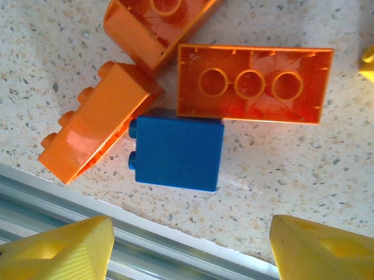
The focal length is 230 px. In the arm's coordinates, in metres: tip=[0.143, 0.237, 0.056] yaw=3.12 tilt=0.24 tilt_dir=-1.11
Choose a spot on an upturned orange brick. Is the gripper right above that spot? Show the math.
Upturned orange brick: at (254, 84)
Where the gripper would land: (199, 180)
Offset right in the picture ≈ 0.026 m
Offset up in the picture ≈ 0.056 m
Picture right, in the arm's axes = (cos(yaw), sin(yaw)) = (cos(3.12), sin(3.12)) = (-1.000, 0.022)
Picture up, in the arm's axes = (-sin(yaw), cos(yaw)) = (-0.022, -1.000)
Move = offset right · picture right + offset up · picture up = 0.026 · (-1.000, 0.022) + 0.056 · (-0.022, -1.000) = (-0.027, -0.055) m
New position = tip + move = (0.143, 0.237) + (-0.027, -0.055) = (0.116, 0.182) m
Distance to move = √((-0.027)² + (-0.055)²) = 0.061 m
Lined up (within 0.02 m)? 0.061 ≥ 0.02, so no
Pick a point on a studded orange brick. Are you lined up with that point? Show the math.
Studded orange brick: at (96, 119)
Where the gripper would land: (199, 180)
Offset right in the picture ≈ -0.044 m
Offset up in the picture ≈ 0.041 m
Picture right, in the arm's axes = (cos(yaw), sin(yaw)) = (cos(3.12), sin(3.12)) = (-1.000, 0.022)
Picture up, in the arm's axes = (-sin(yaw), cos(yaw)) = (-0.022, -1.000)
Move = offset right · picture right + offset up · picture up = -0.044 · (-1.000, 0.022) + 0.041 · (-0.022, -1.000) = (0.043, -0.042) m
New position = tip + move = (0.143, 0.237) + (0.043, -0.042) = (0.186, 0.195) m
Distance to move = √(0.043² + (-0.042)²) = 0.060 m
Lined up (within 0.02 m)? 0.060 ≥ 0.02, so no
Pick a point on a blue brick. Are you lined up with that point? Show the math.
Blue brick: at (175, 154)
Where the gripper would land: (199, 180)
Offset right in the picture ≈ -0.008 m
Offset up in the picture ≈ 0.026 m
Picture right, in the arm's axes = (cos(yaw), sin(yaw)) = (cos(3.12), sin(3.12)) = (-1.000, 0.022)
Picture up, in the arm's axes = (-sin(yaw), cos(yaw)) = (-0.022, -1.000)
Move = offset right · picture right + offset up · picture up = -0.008 · (-1.000, 0.022) + 0.026 · (-0.022, -1.000) = (0.007, -0.026) m
New position = tip + move = (0.143, 0.237) + (0.007, -0.026) = (0.150, 0.211) m
Distance to move = √(0.007² + (-0.026)²) = 0.027 m
Lined up (within 0.02 m)? 0.027 ≥ 0.02, so no
